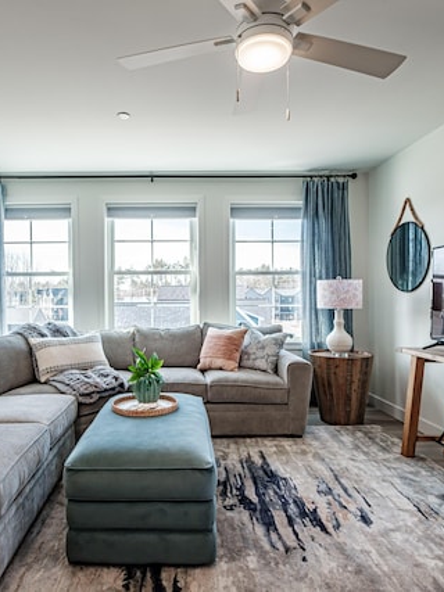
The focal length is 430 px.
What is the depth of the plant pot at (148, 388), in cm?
257.6
